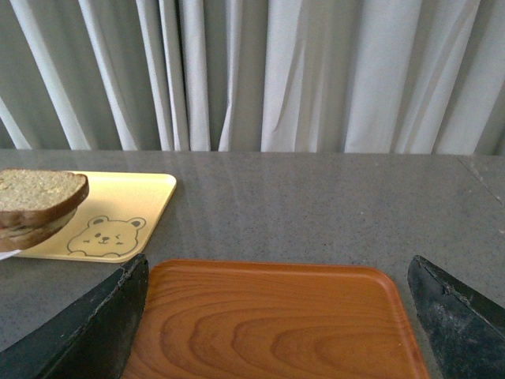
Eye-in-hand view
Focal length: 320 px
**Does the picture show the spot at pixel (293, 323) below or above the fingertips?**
below

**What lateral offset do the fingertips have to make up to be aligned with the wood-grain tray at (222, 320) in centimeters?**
left: 4.3

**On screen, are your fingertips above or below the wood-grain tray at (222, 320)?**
above

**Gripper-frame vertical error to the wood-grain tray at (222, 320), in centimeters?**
down: 22.7

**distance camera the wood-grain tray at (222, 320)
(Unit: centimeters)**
34.9

